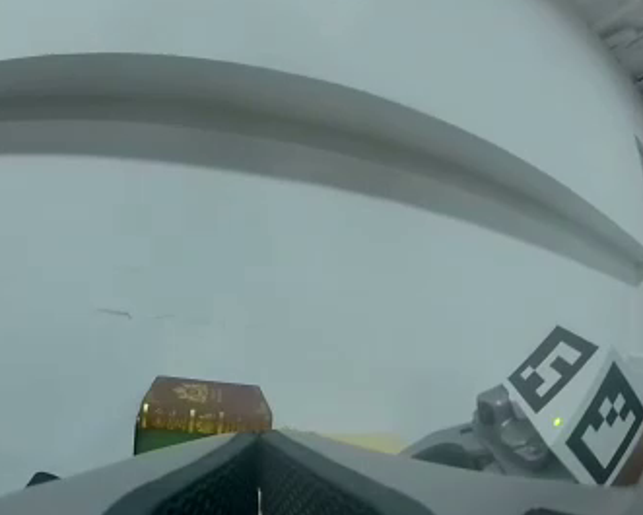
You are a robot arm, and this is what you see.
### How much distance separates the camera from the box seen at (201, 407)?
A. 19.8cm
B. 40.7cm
B.

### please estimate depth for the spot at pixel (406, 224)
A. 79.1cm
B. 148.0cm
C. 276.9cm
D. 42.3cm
A.

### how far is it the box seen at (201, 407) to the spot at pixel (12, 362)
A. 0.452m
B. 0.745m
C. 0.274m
A.

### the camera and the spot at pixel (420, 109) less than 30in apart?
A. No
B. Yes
B.

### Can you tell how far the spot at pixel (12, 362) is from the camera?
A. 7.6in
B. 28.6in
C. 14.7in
C.

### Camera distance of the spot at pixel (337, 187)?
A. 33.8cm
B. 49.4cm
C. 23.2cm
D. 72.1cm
D.

